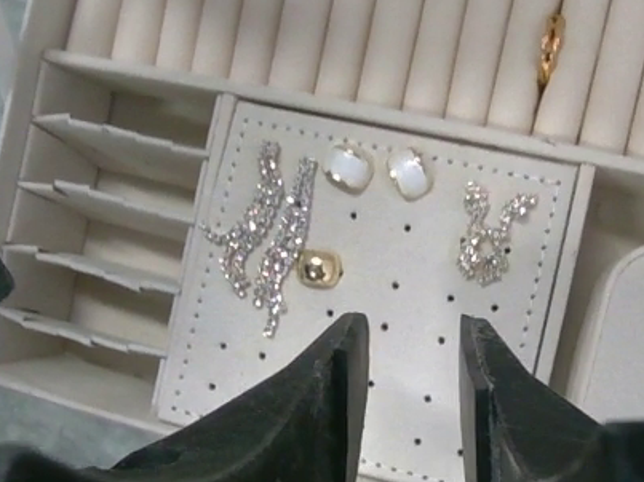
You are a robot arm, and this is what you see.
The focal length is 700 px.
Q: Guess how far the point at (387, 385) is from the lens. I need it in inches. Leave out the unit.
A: 7.6
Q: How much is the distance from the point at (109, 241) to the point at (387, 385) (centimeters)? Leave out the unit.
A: 12.0
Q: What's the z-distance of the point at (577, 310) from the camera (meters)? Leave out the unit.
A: 0.188
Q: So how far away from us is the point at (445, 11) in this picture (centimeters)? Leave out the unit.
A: 20.0
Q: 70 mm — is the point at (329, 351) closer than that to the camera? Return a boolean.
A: False
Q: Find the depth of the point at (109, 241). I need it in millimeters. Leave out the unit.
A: 259
